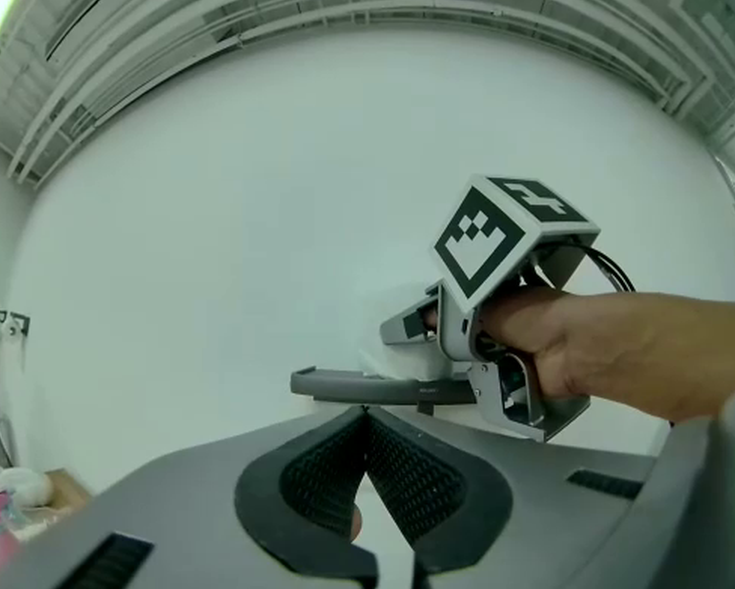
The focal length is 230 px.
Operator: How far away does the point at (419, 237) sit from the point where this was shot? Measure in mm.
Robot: 383 millimetres
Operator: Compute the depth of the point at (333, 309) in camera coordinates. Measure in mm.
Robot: 356 millimetres
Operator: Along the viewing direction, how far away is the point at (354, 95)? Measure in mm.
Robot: 539 millimetres
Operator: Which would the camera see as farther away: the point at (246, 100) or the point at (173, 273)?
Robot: the point at (246, 100)
